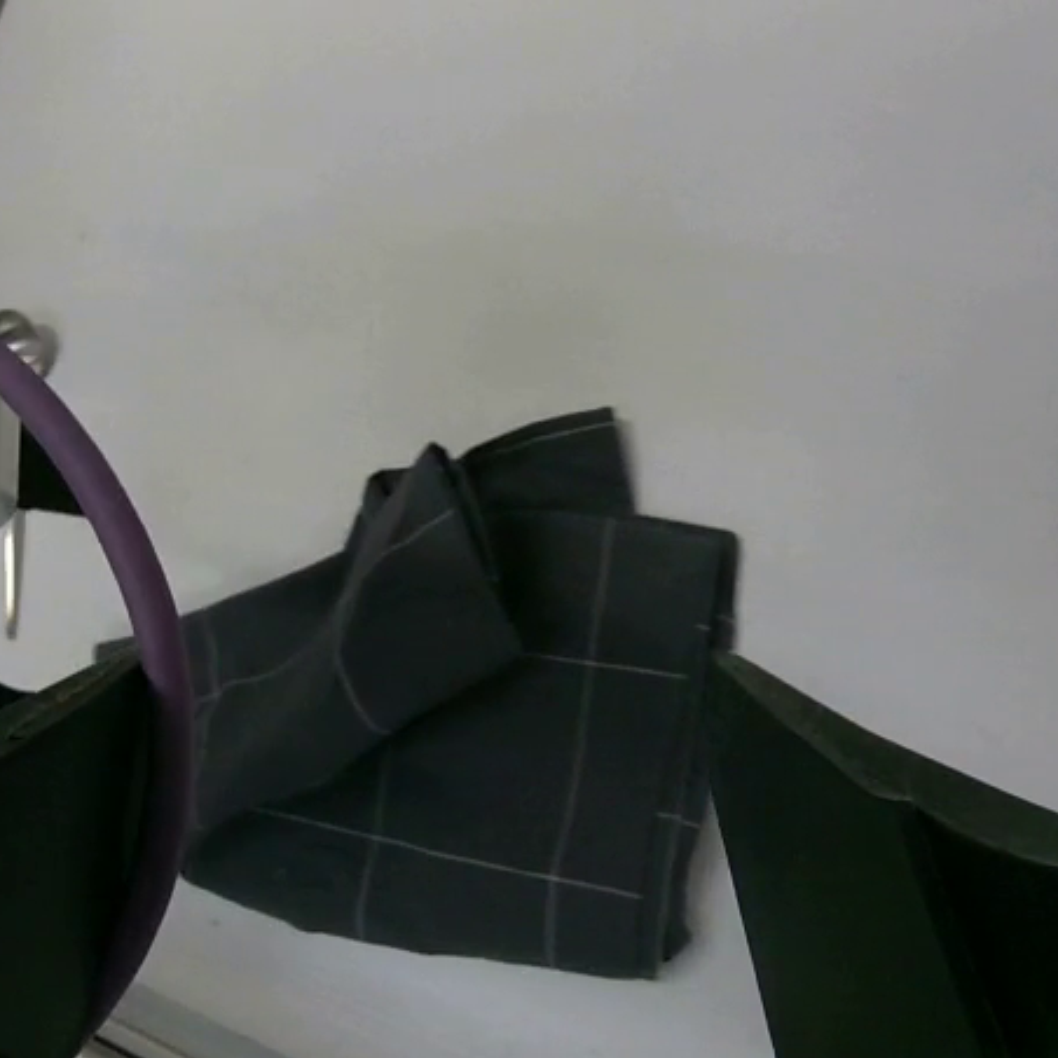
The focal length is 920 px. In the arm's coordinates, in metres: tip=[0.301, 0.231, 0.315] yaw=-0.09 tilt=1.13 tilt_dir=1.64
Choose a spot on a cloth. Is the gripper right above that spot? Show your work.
Cloth: at (495, 726)
Spot straight below the gripper: (670, 738)
Gap right in the image ≈ -0.082 m
Gap up in the image ≈ 0.006 m
Image right, in the arm's axes = (cos(yaw), sin(yaw)) = (cos(-0.09), sin(-0.09)) = (0.996, -0.090)
Image up, in the arm's axes = (-sin(yaw), cos(yaw)) = (0.090, 0.996)
Move = gap right × image right + gap up × image up = -0.082 × (0.996, -0.090) + 0.006 × (0.090, 0.996) = (-0.081, 0.013) m
Target = tip + move = (0.301, 0.231) + (-0.081, 0.013) = (0.220, 0.244) m
Distance to move = √((-0.081)² + 0.013²) = 0.082 m
Lined up (within 0.02 m)? 0.082 ≥ 0.02, so no
